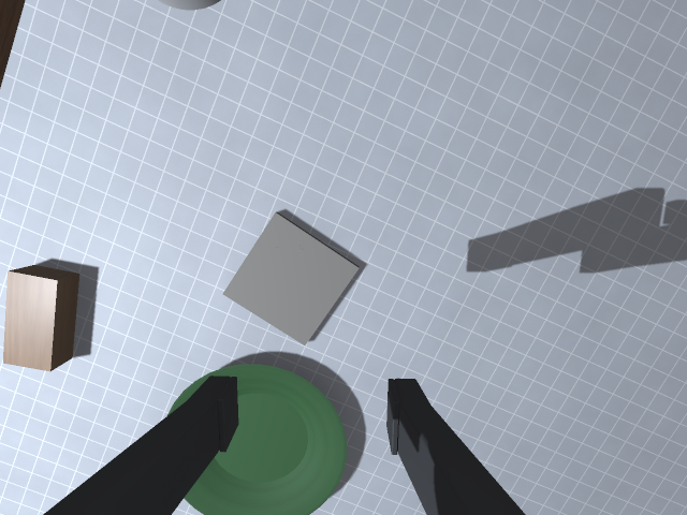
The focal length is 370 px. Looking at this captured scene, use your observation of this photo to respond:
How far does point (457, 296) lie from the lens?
1.040 feet

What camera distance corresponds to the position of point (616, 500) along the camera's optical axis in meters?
0.353

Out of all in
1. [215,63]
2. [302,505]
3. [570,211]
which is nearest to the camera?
[215,63]

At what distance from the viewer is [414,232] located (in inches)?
12.09

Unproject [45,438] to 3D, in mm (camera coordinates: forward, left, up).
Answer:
(336, 269, -164)

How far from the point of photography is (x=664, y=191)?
30.3 centimetres

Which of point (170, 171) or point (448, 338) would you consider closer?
point (170, 171)

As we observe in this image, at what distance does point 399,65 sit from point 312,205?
126 millimetres

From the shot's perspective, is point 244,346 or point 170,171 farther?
point 244,346

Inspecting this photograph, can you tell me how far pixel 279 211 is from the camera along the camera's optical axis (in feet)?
0.994

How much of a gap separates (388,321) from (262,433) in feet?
0.499

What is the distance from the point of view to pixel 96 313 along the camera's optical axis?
0.316 meters

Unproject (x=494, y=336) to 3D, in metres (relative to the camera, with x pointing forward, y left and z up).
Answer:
(0.323, -0.131, -0.069)

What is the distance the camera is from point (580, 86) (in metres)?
0.289

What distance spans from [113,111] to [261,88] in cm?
11.7

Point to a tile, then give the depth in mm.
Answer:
[290,279], 304 mm

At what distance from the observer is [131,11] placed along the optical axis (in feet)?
0.907

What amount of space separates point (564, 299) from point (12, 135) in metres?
0.468

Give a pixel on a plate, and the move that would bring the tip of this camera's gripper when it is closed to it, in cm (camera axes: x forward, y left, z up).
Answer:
(273, 447), offset (17.6, 5.0, -11.0)

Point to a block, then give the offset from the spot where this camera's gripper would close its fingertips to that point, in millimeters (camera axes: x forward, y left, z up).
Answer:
[40, 317], offset (131, 224, 15)
